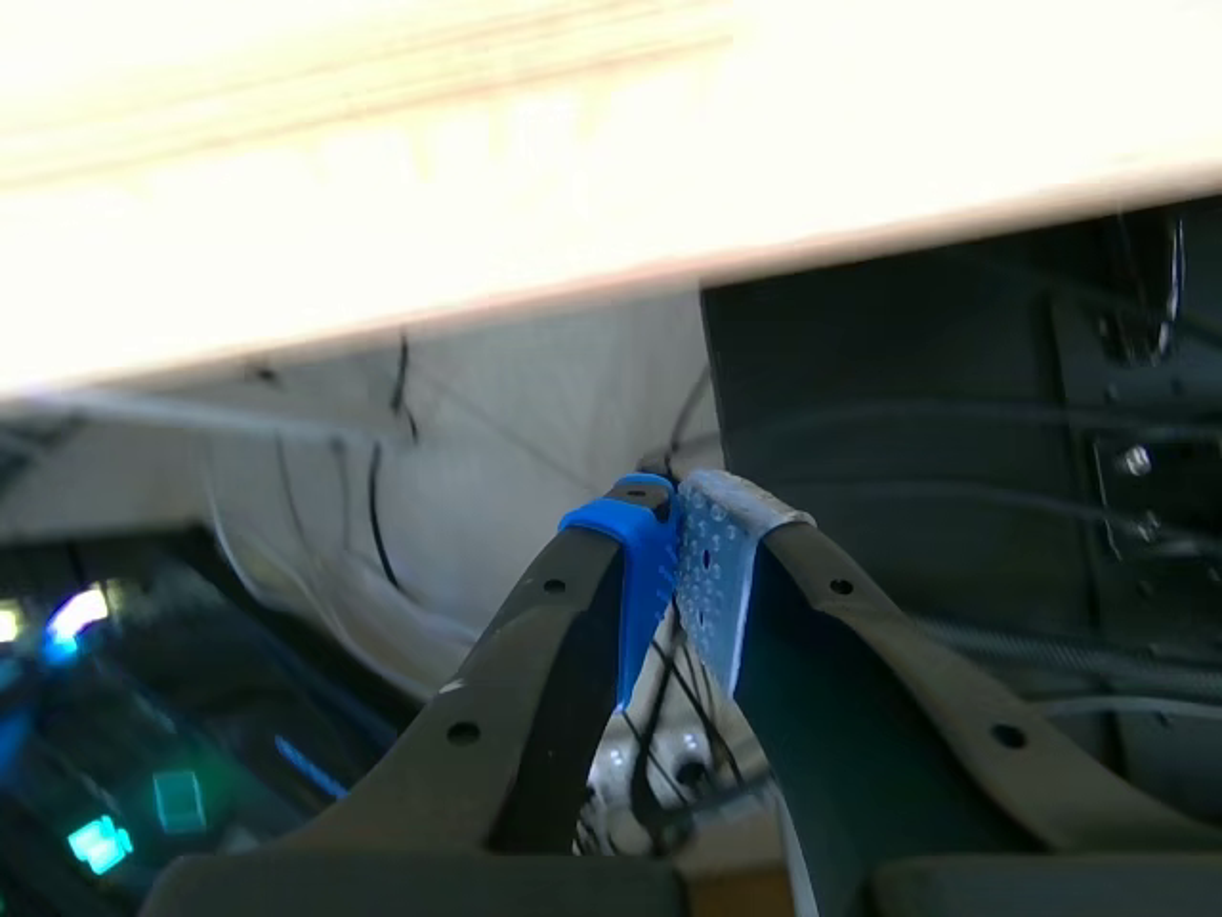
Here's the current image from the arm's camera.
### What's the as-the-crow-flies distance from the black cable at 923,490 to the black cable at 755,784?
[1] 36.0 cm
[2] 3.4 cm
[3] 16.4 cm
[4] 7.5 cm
3

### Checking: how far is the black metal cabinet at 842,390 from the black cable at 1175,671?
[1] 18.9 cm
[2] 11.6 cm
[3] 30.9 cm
1

